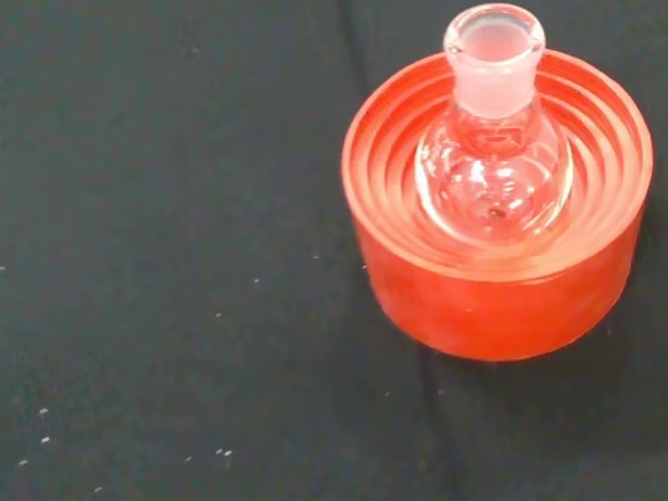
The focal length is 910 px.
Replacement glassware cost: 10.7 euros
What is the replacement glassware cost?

10.7 euros

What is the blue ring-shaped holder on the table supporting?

The holder is red-orange, not blue, and it supports a clear glass flask.

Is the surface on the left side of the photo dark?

Yes, the surface there is dark, nearly black.

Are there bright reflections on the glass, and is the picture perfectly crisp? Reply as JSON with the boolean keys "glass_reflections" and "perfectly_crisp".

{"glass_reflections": true, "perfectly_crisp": false}

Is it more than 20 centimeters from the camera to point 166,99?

yep

